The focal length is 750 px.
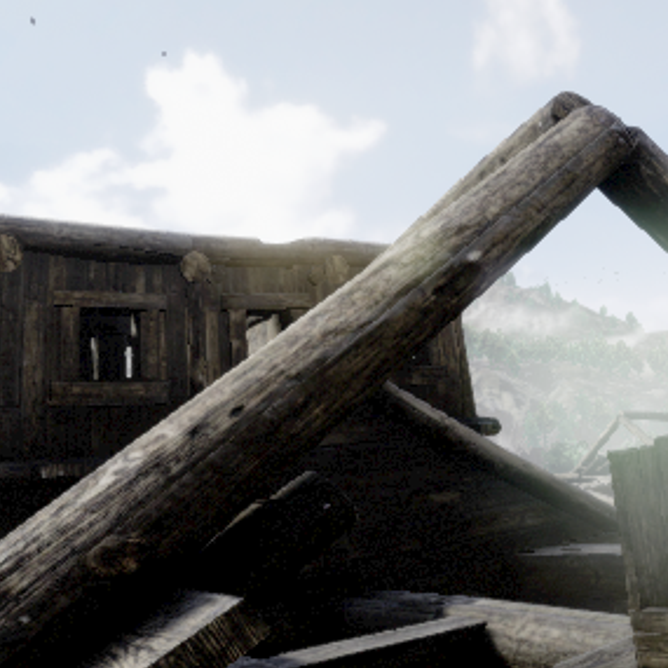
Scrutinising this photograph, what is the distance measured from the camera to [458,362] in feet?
41.1

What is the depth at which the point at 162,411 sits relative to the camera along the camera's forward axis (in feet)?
33.4

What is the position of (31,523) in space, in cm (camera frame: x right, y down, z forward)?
(-88, 56, 252)

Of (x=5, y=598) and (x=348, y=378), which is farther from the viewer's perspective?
(x=348, y=378)

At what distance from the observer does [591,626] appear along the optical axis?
4533mm

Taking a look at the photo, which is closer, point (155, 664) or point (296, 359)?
point (155, 664)

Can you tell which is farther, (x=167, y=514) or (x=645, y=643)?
(x=645, y=643)

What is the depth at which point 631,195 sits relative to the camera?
428cm

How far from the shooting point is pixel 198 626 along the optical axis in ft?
6.94

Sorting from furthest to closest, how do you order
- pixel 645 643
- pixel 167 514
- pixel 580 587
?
1. pixel 580 587
2. pixel 645 643
3. pixel 167 514

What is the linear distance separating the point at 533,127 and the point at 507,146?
309 millimetres

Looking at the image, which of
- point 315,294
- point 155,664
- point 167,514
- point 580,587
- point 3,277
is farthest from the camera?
point 315,294

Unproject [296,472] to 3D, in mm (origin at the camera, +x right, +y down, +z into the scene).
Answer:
(-299, 1371, 7968)

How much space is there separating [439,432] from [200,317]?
3.80m

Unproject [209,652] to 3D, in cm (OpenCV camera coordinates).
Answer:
(-29, 81, 209)

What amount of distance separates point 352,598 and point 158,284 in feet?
16.6

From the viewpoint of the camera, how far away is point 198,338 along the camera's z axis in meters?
10.5

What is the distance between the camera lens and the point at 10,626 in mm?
2288

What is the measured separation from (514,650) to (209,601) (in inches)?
133

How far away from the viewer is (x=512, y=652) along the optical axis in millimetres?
5003

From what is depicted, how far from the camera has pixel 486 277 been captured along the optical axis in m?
3.38

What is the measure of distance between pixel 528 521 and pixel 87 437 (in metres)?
5.37

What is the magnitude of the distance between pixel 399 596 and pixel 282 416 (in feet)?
15.8
